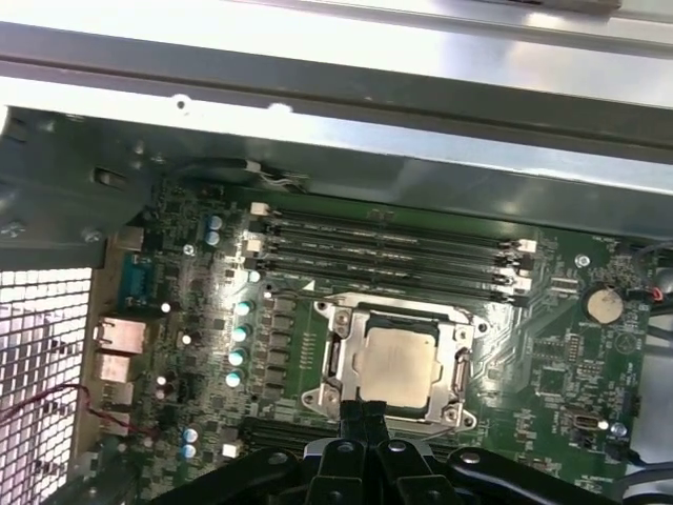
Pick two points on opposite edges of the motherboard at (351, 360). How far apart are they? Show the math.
True size ≈ 30.2 cm
Opposite edges: (103, 335), (637, 389)
Size in pixels = sqrt((637 - 103)^2 + (389 - 335)^2) = 537 px
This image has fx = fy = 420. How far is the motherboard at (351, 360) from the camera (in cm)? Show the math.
Distance = focal length * true size / size in pixels = 420 * 30.2 / 537 = 23.6 cm
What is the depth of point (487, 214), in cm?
22.8
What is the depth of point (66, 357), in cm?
19.9
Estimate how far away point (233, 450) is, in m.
0.227
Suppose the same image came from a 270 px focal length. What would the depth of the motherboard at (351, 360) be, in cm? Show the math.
Distance = focal length * true size / size in pixels = 270 * 30.2 / 537 = 15.2 cm
